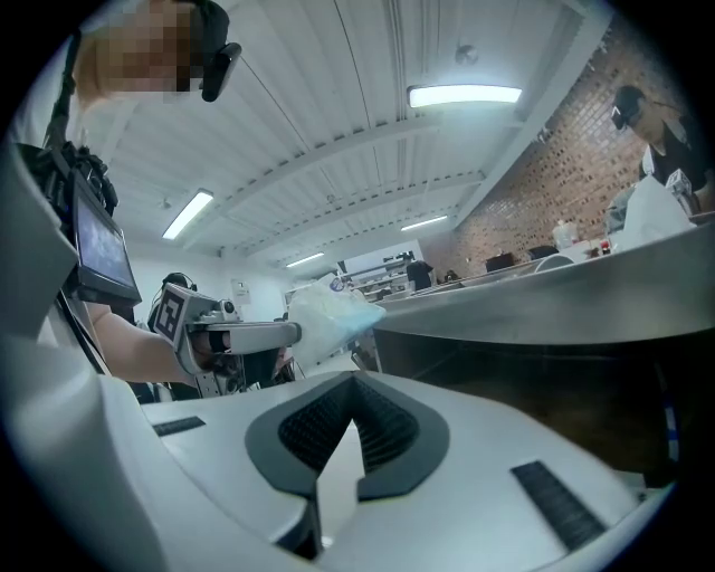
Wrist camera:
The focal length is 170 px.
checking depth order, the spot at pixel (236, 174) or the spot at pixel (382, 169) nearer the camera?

Pretty sure it's the spot at pixel (236, 174).

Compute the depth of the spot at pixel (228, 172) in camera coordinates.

Its depth is about 147 cm.

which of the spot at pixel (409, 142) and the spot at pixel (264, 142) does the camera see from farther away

I'd go with the spot at pixel (409, 142).

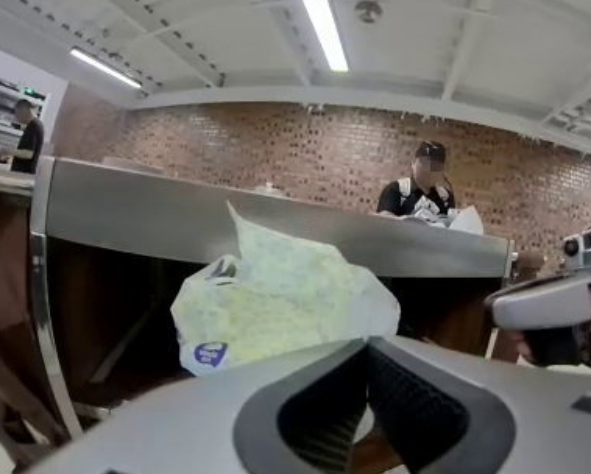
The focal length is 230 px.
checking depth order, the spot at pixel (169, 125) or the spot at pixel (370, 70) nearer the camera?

Pretty sure it's the spot at pixel (370, 70).

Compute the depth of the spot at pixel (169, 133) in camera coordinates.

Its depth is about 326 cm.

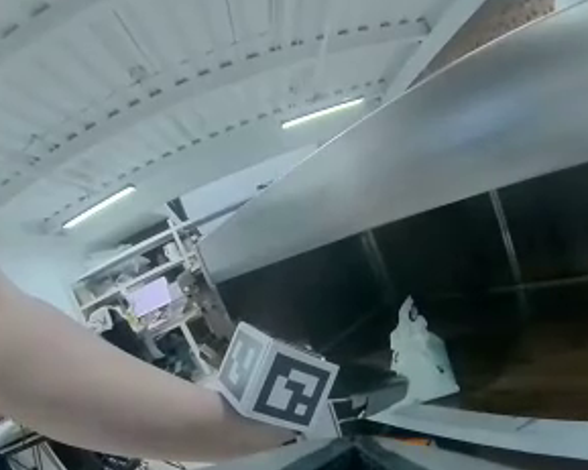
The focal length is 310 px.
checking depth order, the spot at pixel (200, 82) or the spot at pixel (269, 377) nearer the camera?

Pretty sure it's the spot at pixel (269, 377).

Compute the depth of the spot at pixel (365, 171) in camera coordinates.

Its depth is about 23 cm.

